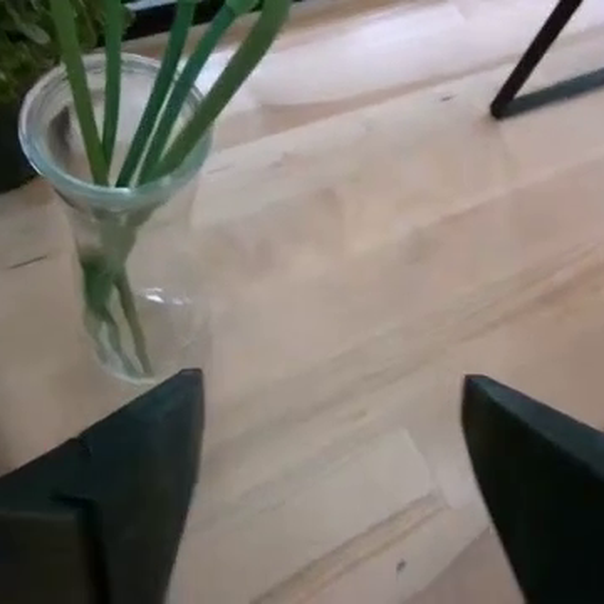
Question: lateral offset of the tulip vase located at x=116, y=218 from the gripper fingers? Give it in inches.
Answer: To line the gripper up with the tulip vase located at x=116, y=218, it needs to move 2.2 inches left.

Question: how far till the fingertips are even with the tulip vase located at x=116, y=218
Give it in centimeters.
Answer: Looking down the gripper's axis, the fingertips are behind the tulip vase located at x=116, y=218 by 4.4 centimeters.

